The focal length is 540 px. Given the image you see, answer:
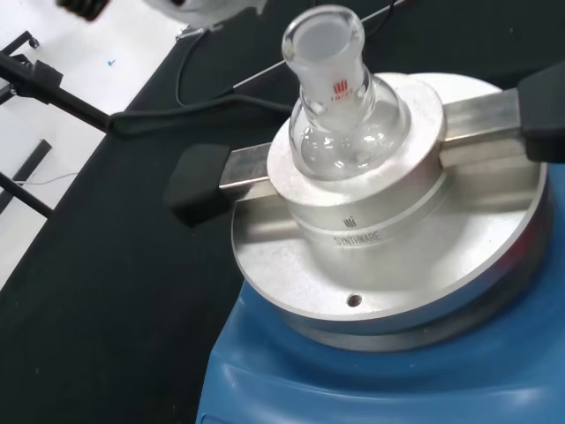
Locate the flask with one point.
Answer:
(340, 115)

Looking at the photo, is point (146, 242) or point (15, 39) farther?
point (15, 39)

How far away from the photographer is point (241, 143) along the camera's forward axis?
0.478 meters

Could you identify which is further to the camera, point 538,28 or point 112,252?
point 112,252

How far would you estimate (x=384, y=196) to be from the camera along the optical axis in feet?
0.698

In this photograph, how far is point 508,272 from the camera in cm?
22.2

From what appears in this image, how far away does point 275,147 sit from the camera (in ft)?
0.824

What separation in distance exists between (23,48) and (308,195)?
121.60 inches

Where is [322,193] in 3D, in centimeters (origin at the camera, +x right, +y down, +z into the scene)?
(1.5, -0.8, 22.1)

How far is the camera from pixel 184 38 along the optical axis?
2.218ft

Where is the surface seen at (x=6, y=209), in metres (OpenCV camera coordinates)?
(-1.011, -0.011, 1.979)

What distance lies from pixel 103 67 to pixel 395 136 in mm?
2298

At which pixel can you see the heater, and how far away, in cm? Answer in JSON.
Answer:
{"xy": [388, 265], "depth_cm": 22.8}

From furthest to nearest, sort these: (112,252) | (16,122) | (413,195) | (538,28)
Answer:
1. (16,122)
2. (112,252)
3. (538,28)
4. (413,195)

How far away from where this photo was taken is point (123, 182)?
522 millimetres

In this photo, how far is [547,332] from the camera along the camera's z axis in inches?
8.40

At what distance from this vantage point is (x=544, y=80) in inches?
8.47

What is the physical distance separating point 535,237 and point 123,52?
7.637ft

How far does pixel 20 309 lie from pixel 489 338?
0.389 m
